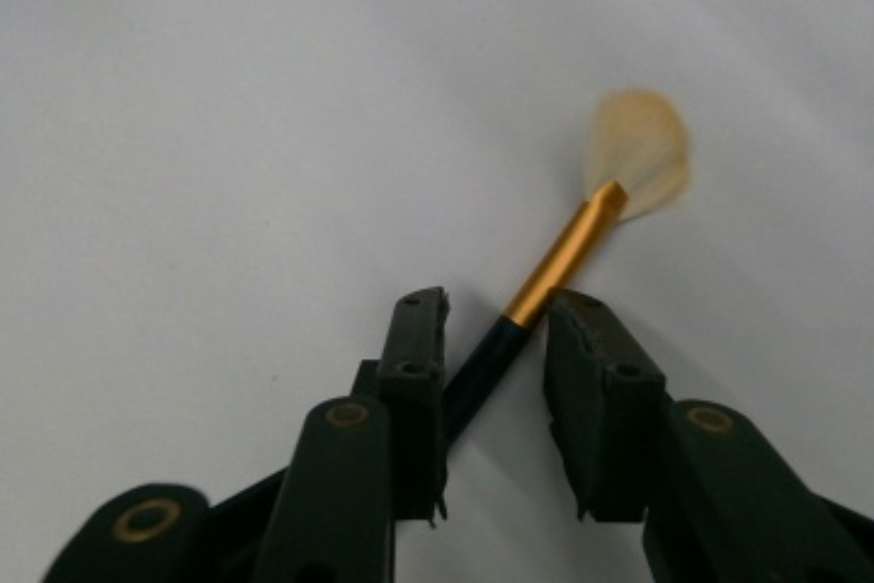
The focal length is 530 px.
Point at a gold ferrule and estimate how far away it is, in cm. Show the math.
Pixel: (596, 217)
Edges: (514, 322), (620, 186)
Size in pixels = √((620 − 514)² + (322 − 186)²) = 172 px
Actual size ≈ 3.6 cm
Depth = focal length × actual size / size in pixels = 530 × 3.6 / 172 = 11.1 cm
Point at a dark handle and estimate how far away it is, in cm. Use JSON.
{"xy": [472, 387], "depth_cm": 10.8}
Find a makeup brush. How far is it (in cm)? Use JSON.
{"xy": [634, 161], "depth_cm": 11.0}
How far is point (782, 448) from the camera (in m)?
0.101
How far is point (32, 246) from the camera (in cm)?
12.6
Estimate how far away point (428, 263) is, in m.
0.115
